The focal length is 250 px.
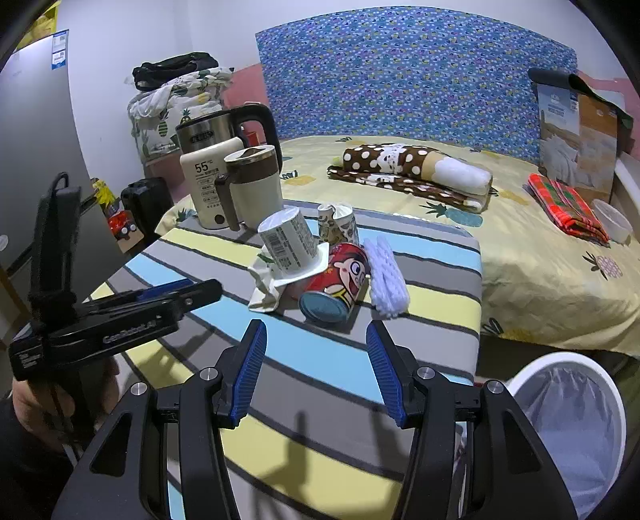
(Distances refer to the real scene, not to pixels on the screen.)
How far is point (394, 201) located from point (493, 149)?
3.035 ft

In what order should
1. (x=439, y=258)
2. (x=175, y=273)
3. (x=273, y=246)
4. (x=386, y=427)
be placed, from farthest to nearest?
(x=175, y=273)
(x=439, y=258)
(x=273, y=246)
(x=386, y=427)

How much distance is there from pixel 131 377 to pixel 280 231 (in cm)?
24.0

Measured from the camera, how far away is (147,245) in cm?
105.5

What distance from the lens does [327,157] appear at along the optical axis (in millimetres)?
988

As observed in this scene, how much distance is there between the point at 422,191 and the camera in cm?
61.0

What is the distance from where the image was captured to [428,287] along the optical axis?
0.26m

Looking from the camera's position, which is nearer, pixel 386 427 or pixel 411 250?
pixel 386 427

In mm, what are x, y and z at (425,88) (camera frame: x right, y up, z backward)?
(573, 906, -916)

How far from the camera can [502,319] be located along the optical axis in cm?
41.6

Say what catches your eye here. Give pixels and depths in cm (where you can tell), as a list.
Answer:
- yellow pineapple-print sheet (540, 260)
- white knitted strip (386, 276): 24.8 cm
- clear liner (576, 420)
- small crushed printed paper cup (338, 222): 26.7 cm
- blue dotted headboard (400, 72): 91.4 cm

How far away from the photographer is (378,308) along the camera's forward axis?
233 mm

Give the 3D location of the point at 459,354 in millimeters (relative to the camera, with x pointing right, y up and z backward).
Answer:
(138, -83, -191)

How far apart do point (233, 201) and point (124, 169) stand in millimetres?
1239

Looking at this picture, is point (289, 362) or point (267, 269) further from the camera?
point (267, 269)

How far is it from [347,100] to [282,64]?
0.48 metres

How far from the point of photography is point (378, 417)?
0.535 feet

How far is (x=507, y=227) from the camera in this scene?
45.7cm
